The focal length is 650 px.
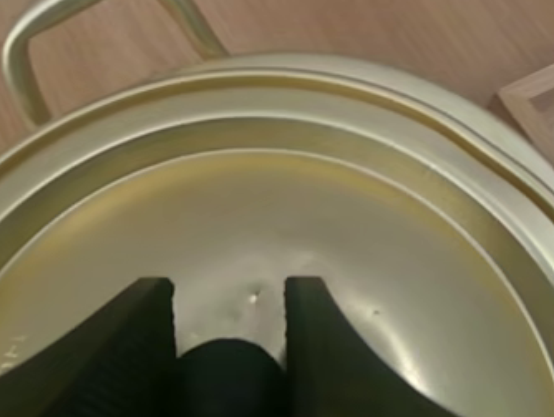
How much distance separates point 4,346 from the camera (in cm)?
15.0

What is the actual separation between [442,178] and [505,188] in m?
0.015

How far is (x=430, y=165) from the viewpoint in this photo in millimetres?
153

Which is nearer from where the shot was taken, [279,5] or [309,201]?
[309,201]

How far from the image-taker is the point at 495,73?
0.241 meters

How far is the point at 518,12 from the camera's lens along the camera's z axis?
9.80 inches

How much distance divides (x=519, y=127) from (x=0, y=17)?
21.0 cm

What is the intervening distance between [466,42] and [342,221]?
133 mm

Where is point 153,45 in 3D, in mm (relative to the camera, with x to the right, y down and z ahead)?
(-49, -65, 255)

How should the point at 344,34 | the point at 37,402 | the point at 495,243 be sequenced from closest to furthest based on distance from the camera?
the point at 37,402 < the point at 495,243 < the point at 344,34

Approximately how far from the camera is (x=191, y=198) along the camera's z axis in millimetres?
155

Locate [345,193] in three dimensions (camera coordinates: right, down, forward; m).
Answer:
(0.016, -0.004, 0.152)

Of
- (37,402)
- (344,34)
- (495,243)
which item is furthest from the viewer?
(344,34)

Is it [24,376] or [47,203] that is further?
[47,203]

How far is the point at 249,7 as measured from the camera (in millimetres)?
259

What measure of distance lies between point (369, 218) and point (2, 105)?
16.9 centimetres

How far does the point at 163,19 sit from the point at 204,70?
114mm

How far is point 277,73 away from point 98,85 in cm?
11.7

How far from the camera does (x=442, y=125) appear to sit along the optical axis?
154 millimetres

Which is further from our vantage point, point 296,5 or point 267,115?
point 296,5

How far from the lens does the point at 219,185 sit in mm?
155

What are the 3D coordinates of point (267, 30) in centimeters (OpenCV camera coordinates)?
(-0.4, -7.2, 25.5)

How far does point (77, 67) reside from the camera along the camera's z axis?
10.01 inches
